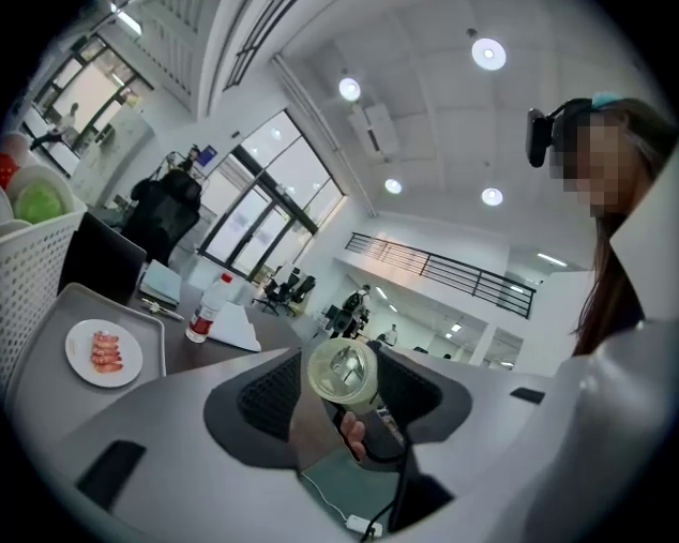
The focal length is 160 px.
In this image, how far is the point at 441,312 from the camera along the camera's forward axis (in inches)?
155.13

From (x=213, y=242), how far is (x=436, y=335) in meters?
6.822

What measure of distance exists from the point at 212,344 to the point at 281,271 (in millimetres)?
2633

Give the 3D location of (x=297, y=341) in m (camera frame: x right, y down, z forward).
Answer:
(-0.238, 0.394, 0.860)

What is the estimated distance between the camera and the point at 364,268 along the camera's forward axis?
4.988 meters

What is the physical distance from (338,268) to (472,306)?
14.217 ft

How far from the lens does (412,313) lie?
203.10 inches

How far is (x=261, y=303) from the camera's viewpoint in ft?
10.358

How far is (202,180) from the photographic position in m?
2.309

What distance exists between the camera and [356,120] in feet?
10.557

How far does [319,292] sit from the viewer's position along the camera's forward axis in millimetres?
5577

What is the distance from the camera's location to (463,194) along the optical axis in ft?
11.626

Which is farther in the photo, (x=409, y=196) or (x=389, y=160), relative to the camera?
(x=409, y=196)

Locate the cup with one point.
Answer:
(342, 371)

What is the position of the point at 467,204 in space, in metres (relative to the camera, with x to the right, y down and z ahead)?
(3.573, -1.881, 3.627)

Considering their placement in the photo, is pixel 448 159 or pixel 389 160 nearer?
pixel 448 159

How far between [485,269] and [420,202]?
279.9 centimetres
